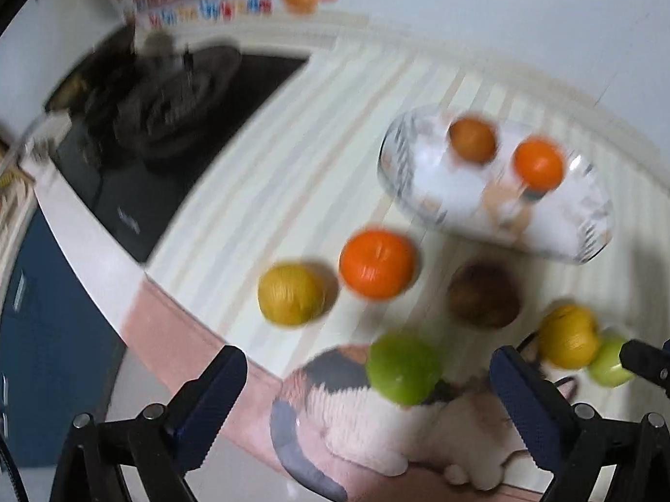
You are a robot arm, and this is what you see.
The distance from the camera to the green apple is 20.4cm.
The orange tangerine is approximately 6.8cm in width.
Of the black stove and the oval floral plate, nearest the camera position is the oval floral plate.
Between the duller orange fruit at x=472, y=139 and the brown fruit at x=484, y=294, the one closer to the camera is the brown fruit.
